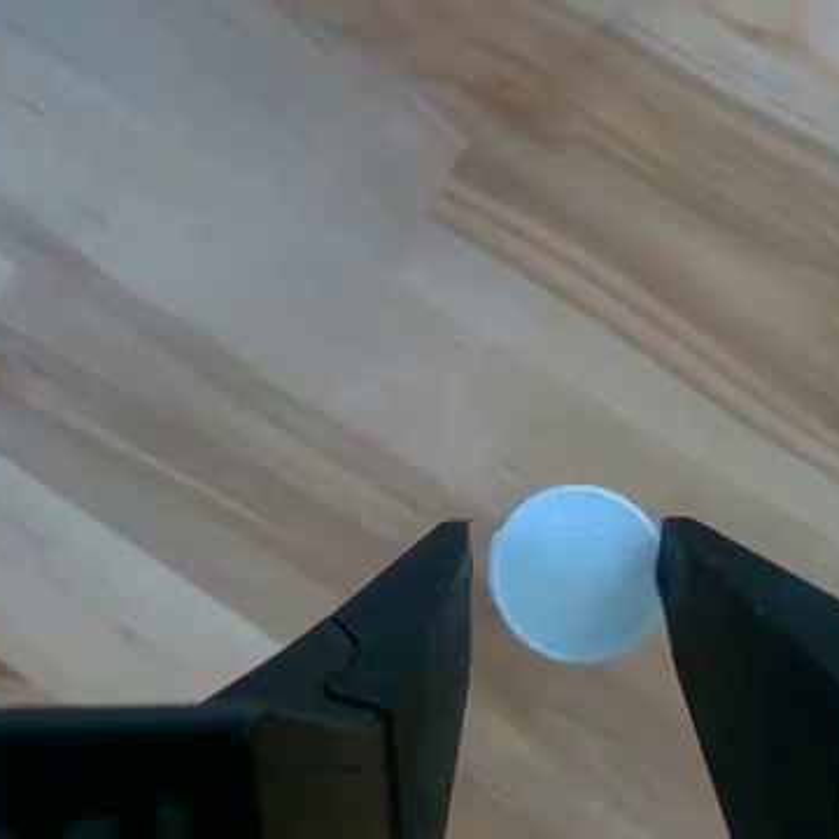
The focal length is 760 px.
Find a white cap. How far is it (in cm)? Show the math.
Location: (576, 602)
Endpoints: (575, 485), (575, 663)
Apparent span = 663 - 485 = 178 px
Physical span: about 2.6 cm
Depth = focal length * physical span / apparent span = 760 * 2.6 / 178 = 11.1 cm
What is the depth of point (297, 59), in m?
0.186
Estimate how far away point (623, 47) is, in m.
0.177
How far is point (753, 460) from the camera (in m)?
0.172
